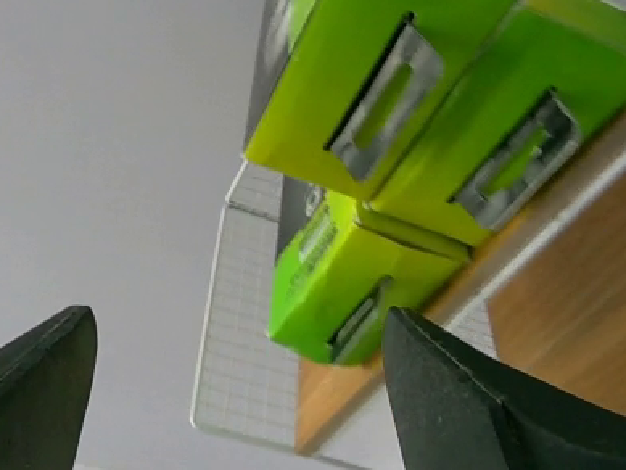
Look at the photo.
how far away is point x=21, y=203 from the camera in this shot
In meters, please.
0.563 meters.

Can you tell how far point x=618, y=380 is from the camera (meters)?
0.401 meters.

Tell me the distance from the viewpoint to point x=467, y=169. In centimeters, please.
23.8 centimeters.

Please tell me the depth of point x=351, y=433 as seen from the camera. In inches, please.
16.0 inches.

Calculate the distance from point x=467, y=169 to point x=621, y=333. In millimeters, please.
232 millimeters.

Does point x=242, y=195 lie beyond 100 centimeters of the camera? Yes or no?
No.

